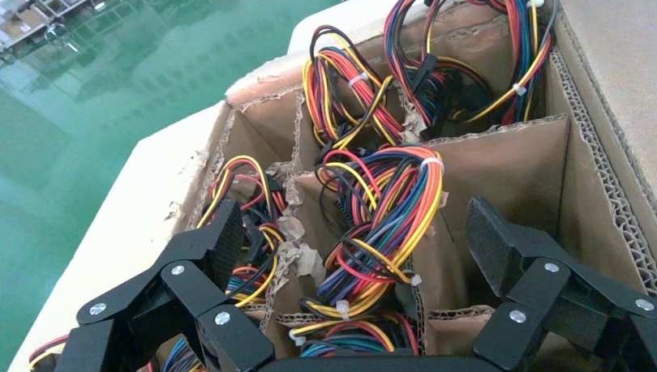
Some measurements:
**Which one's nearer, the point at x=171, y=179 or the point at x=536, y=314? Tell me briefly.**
The point at x=536, y=314 is closer to the camera.

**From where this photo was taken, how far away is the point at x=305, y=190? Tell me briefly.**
Roughly 23.9 cm from the viewpoint.

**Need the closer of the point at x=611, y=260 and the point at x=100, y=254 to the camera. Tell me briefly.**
The closer one is the point at x=611, y=260.

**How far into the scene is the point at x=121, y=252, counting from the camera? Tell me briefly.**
Approximately 26.1 cm.

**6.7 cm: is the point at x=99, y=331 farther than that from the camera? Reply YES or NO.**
YES

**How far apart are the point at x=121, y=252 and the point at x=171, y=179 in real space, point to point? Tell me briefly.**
My estimate is 6.6 cm.

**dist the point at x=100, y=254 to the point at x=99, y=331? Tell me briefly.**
Looks like 22.7 cm.

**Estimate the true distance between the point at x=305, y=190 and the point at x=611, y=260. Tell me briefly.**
roughly 16.6 cm

